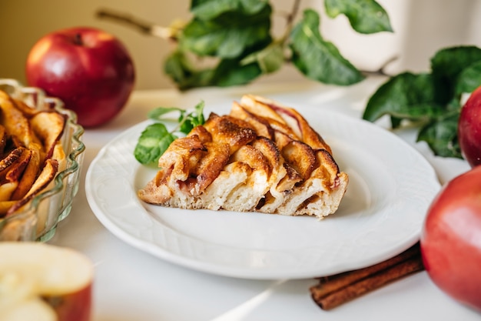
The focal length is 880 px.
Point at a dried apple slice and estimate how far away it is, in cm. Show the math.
Location: (38, 185)
Edge pixels: (8, 215), (58, 162)
Apparent size = sqrt((58 - 8)**2 + (215 - 162)**2) = 73 px
True size ~ 4.0 cm
Depth = focal length * true size / apparent size = 880 * 4.0 / 73 = 48.2 cm
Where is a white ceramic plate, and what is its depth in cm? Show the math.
Location: (273, 236)
Edge pixels: (97, 218), (432, 196)
Apparent size = sqrt((432 - 97)**2 + (218 - 196)**2) = 336 px
True size ~ 20.1 cm
Depth = focal length * true size / apparent size = 880 * 20.1 / 336 = 52.6 cm
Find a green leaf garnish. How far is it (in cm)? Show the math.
Location: (162, 135)
Edge pixels: (134, 156), (203, 101)
Apparent size = sqrt((203 - 134)**2 + (156 - 101)**2) = 88 px
True size ~ 5.8 cm
Depth = focal length * true size / apparent size = 880 * 5.8 / 88 = 58.0 cm
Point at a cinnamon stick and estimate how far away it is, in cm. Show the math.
Location: (365, 279)
Edge pixels: (313, 299), (420, 257)
Apparent size = sqrt((420 - 313)**2 + (299 - 257)**2) = 115 px
True size ~ 6.3 cm
Depth = focal length * true size / apparent size = 880 * 6.3 / 115 = 48.2 cm
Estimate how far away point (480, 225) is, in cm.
44.7
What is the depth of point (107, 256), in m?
0.50
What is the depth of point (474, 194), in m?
0.46
